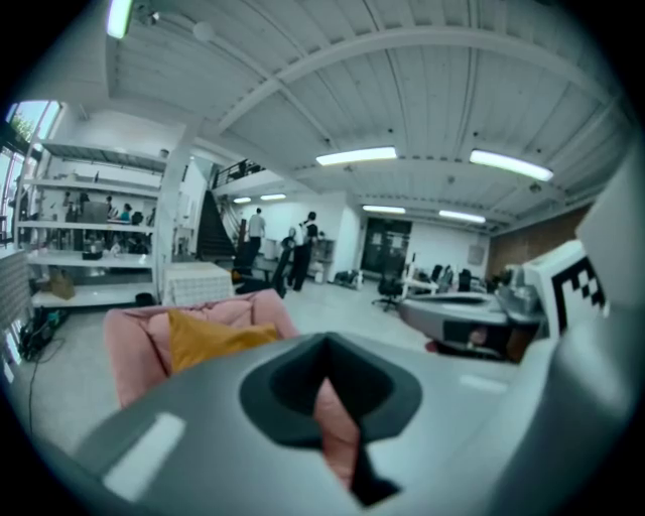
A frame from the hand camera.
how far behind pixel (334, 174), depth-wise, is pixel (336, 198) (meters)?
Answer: 0.71 meters
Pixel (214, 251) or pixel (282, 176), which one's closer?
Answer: pixel (282, 176)
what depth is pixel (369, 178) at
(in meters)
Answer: 3.27 meters
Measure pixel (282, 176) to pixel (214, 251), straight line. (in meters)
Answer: 2.92 meters
